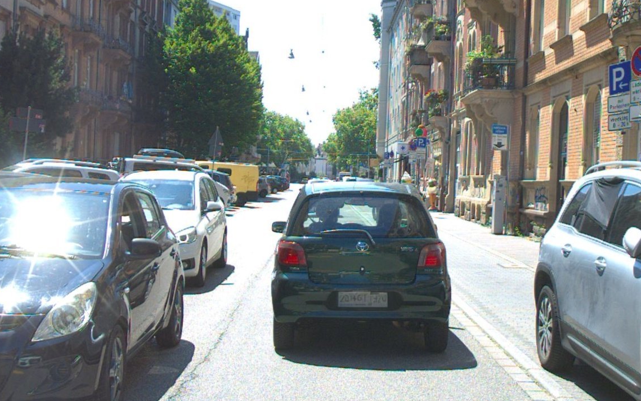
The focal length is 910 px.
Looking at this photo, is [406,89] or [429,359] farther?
[406,89]

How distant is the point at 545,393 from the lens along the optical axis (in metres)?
6.76

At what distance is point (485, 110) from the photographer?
1201 inches

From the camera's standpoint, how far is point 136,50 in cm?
6540

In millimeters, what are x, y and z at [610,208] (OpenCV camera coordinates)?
(2170, 58, 6812)

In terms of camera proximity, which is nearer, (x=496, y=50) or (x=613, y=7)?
(x=613, y=7)

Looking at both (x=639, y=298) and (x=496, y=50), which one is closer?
(x=639, y=298)

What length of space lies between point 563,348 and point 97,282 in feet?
13.1

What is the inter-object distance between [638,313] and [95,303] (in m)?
3.35

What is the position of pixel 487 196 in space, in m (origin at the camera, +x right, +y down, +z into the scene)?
(6.01, -0.12, 32.66)

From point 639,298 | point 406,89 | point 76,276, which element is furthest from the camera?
point 406,89

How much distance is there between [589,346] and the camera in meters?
6.69

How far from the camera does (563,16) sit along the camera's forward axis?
23996 millimetres

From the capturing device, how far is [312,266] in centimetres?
778

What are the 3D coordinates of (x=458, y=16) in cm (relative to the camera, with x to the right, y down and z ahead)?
(646, -816, 4218)

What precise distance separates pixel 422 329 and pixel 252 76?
57630 millimetres

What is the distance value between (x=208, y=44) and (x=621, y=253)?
57.1 metres

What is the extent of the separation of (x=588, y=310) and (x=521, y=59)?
21874 mm

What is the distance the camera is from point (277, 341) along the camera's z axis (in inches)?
314

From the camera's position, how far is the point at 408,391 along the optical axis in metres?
6.71

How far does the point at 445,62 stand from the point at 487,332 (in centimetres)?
3886

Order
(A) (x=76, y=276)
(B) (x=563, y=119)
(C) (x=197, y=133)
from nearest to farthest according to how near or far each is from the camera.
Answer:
(A) (x=76, y=276), (B) (x=563, y=119), (C) (x=197, y=133)

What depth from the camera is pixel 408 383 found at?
23.6 ft
